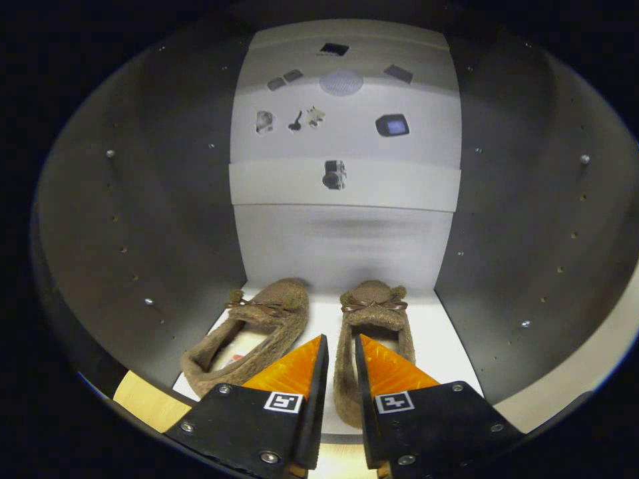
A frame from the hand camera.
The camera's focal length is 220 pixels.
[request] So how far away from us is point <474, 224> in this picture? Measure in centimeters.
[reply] 22.3 centimeters, roughly.
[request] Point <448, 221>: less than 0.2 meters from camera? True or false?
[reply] False.
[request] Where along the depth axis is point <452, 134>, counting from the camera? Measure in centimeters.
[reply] Close to 24.5 centimeters.
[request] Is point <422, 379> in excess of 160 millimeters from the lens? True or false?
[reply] False.
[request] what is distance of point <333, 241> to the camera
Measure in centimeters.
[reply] Close to 33.4 centimeters.
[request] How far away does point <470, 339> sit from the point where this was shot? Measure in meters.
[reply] Around 0.189 meters.
